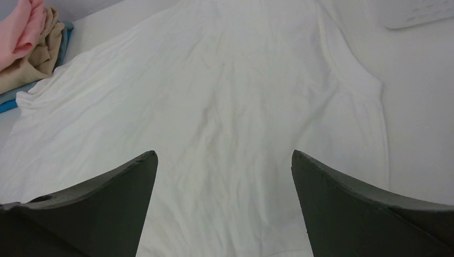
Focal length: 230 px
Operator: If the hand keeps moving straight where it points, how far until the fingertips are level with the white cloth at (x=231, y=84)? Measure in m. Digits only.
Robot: 0.167
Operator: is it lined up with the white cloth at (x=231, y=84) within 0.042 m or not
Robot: No.
